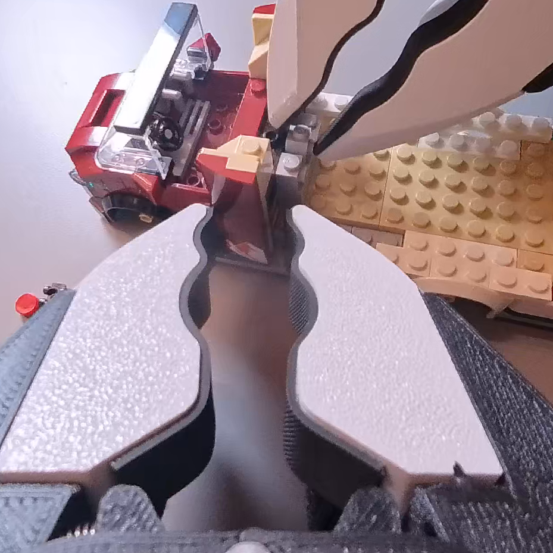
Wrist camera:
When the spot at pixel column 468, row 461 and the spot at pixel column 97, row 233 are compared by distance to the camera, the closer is the spot at pixel column 468, row 461.
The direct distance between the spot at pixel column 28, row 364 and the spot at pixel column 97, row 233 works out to 11.0 centimeters.
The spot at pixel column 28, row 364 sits 7.7 centimeters from the camera.
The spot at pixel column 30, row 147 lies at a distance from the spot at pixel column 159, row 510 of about 17.5 centimeters.
